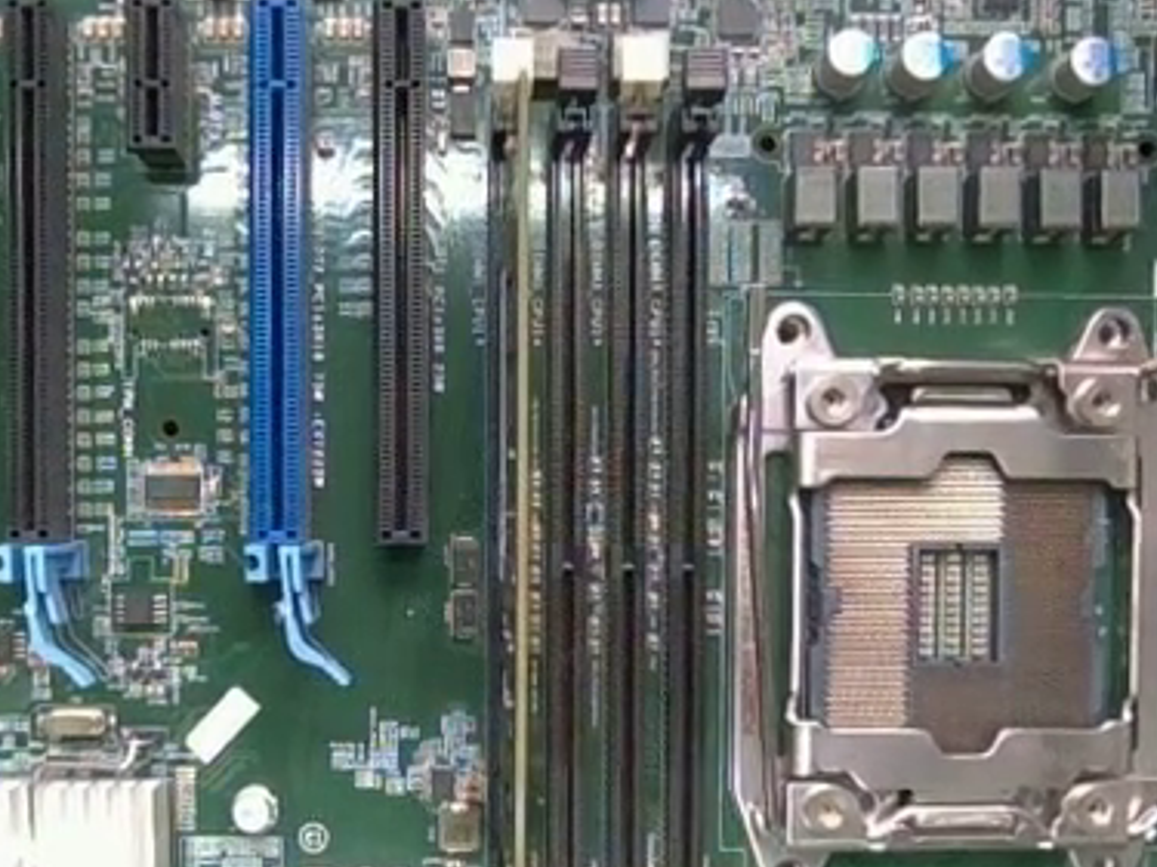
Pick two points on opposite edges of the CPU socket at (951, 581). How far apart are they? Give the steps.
Actual size ~ 8.4 cm
Edge pixels: (950, 364), (954, 851)
Size in pixels = sqrt((954 - 950)**2 + (851 - 364)**2) = 487 px
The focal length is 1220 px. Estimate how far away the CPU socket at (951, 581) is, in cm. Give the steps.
Depth = focal length * actual size / size in pixels = 1220 * 8.4 / 487 = 21.0 cm
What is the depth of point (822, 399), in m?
0.206
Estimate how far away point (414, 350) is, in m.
0.208
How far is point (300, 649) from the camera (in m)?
0.195
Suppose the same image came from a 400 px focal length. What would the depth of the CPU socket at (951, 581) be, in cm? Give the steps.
Depth = focal length * actual size / size in pixels = 400 * 8.4 / 487 = 6.9 cm
